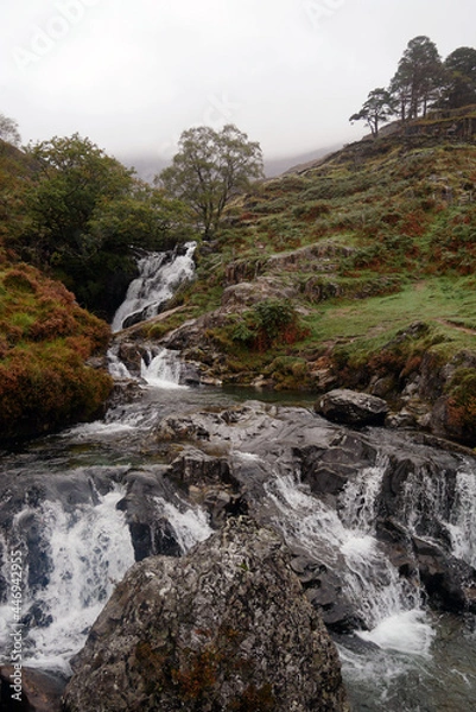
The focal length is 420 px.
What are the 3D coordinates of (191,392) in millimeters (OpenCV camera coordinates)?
(-2472, 1933, 22203)

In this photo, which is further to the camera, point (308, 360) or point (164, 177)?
point (164, 177)

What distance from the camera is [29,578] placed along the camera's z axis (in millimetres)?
8516

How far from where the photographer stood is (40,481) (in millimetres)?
10273

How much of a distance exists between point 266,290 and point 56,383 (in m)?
19.9

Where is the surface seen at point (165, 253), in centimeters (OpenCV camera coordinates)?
(-730, -1036, 4194)

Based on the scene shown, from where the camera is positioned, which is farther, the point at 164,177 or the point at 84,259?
the point at 164,177

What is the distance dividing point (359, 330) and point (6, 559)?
22.3 m

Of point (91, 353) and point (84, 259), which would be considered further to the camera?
point (84, 259)

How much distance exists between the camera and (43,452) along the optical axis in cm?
1284

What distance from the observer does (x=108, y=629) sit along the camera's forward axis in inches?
224

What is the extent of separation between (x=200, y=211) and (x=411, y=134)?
38.5m

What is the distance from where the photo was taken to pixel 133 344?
2706 centimetres

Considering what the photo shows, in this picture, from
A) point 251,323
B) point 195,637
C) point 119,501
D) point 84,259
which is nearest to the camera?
point 195,637

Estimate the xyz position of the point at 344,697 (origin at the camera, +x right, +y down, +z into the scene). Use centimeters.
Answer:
(150, 480, 584)

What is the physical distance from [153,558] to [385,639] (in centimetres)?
553

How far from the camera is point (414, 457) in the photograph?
12.2 meters

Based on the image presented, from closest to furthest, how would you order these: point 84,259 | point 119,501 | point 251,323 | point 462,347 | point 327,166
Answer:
1. point 119,501
2. point 462,347
3. point 251,323
4. point 84,259
5. point 327,166

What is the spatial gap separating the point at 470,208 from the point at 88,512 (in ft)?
131

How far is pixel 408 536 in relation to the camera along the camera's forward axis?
1070 cm

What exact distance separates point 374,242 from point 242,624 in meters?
37.1

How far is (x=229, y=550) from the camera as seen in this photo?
5.94 meters

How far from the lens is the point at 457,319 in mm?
20891
